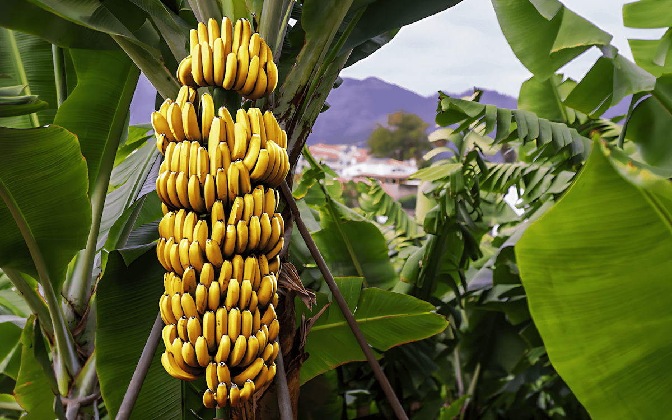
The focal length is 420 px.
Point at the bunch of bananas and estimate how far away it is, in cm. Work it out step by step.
Location: (218, 238)
Edges: (213, 21), (224, 405)
Size in the image = sqrt((224 - 213)^2 + (405 - 21)^2) = 384 px
Physical size: about 115.1 cm
Distance = focal length * physical size / size in the image = 420 * 115.1 / 384 = 125.9 cm
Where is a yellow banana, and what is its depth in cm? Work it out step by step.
Location: (206, 113)
Edges: (206, 138), (207, 93)
Size in the image = sqrt((207 - 206)^2 + (138 - 93)^2) = 45 px
Physical size: about 13.7 cm
Distance = focal length * physical size / size in the image = 420 * 13.7 / 45 = 127.9 cm
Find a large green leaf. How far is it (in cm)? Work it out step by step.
Location: (370, 318)
Edges: (307, 340), (434, 308)
Size in the image = sqrt((434 - 307)^2 + (340 - 308)^2) = 131 px
Physical size: about 70.3 cm
Distance = focal length * physical size / size in the image = 420 * 70.3 / 131 = 225.4 cm
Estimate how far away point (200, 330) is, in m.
1.22
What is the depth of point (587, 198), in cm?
113.5
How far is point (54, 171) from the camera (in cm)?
166.1
